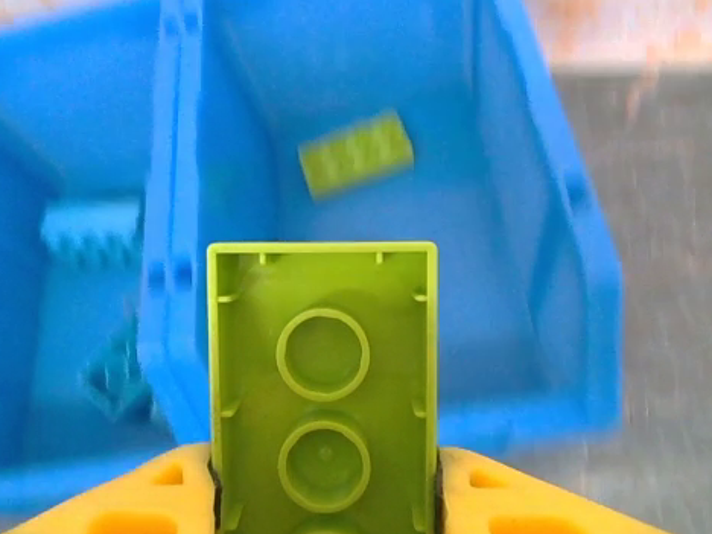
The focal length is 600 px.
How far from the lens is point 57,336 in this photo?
1.131 feet

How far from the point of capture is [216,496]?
2.97 inches

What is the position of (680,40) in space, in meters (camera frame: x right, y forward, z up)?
(0.193, 0.356, 0.135)

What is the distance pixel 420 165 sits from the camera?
349mm

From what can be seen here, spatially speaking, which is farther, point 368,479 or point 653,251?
point 653,251

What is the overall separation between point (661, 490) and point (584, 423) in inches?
2.81

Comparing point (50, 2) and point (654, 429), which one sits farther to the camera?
point (50, 2)

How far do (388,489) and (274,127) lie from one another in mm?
316

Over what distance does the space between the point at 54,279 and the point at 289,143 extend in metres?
0.170

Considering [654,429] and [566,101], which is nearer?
[654,429]

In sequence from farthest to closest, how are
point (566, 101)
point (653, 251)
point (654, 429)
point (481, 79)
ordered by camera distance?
1. point (566, 101)
2. point (481, 79)
3. point (653, 251)
4. point (654, 429)

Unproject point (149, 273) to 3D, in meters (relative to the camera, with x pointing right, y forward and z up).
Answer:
(-0.077, 0.220, -0.002)

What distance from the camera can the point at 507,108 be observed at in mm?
268

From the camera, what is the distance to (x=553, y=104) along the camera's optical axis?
21.9 centimetres

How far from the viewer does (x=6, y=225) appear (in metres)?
0.340

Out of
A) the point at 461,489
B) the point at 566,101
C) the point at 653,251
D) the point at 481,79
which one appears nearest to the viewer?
the point at 461,489

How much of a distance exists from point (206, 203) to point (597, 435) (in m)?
0.200

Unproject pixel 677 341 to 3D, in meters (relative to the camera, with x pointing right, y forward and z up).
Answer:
(0.151, 0.283, -0.035)

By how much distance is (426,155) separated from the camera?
0.350m

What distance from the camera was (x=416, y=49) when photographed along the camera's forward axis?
338 mm

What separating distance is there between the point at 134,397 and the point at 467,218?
199 millimetres

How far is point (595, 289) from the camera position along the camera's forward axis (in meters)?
0.190

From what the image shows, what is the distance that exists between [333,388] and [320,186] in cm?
27.3
